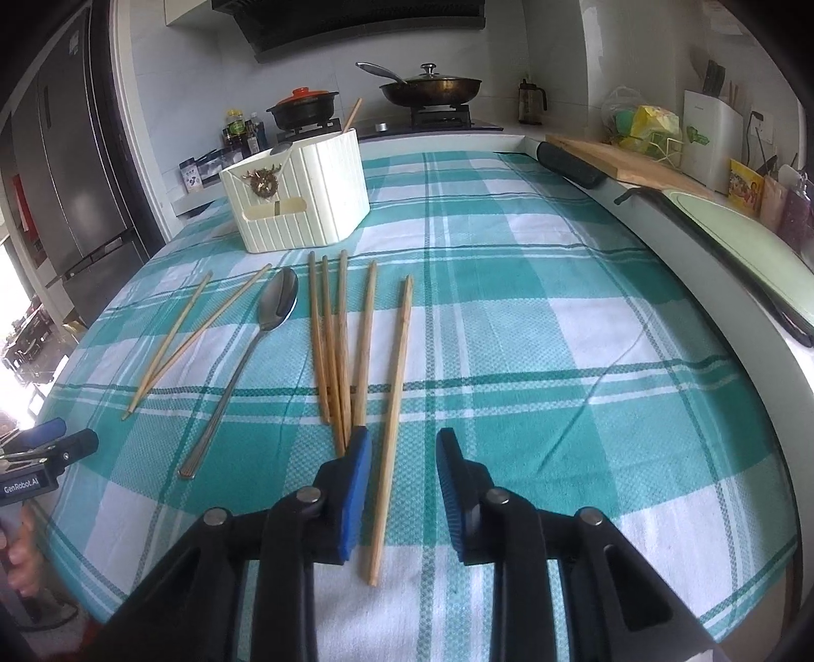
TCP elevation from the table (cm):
3.5
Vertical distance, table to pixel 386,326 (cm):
0.0
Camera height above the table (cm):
15.3
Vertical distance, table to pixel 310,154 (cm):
11.3
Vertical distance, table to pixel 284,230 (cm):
2.6
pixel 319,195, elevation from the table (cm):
6.3
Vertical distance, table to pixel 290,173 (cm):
9.7
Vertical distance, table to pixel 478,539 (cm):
7.0
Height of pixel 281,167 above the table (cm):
10.7
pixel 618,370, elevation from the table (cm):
0.0
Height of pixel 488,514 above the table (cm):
6.9
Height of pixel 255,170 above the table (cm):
11.2
